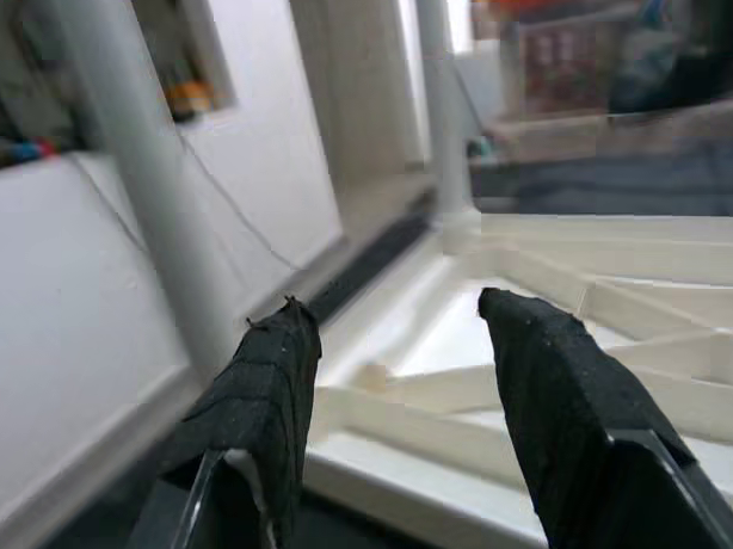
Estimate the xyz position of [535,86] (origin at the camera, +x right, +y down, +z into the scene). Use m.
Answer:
(0.363, -0.403, 1.033)

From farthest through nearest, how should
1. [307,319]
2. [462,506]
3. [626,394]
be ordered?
[462,506]
[307,319]
[626,394]

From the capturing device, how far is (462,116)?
41.7 centimetres

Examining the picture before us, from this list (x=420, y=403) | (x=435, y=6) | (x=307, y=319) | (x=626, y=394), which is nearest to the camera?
(x=626, y=394)

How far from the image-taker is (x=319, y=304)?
0.427 meters

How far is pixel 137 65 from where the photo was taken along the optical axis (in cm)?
20.4

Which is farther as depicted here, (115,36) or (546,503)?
(115,36)

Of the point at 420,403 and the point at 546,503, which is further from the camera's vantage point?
the point at 420,403

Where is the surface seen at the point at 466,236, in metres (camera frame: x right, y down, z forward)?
(0.089, -0.034, 0.435)

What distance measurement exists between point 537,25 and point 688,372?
3.075 ft

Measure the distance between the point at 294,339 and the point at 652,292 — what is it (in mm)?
304

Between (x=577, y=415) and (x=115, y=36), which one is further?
(x=115, y=36)

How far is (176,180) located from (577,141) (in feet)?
3.202

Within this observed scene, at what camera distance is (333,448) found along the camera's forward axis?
249mm

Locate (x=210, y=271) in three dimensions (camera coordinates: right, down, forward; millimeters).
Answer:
(-75, -1, 236)

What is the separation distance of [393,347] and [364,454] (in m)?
0.095

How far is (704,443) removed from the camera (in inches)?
8.66

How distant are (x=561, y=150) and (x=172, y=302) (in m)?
0.986

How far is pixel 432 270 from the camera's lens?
1.364 ft

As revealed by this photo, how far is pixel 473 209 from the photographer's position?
44.5 centimetres

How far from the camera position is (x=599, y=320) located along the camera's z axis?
31.7 cm

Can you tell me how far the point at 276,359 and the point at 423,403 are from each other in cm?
20.5

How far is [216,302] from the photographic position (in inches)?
9.33
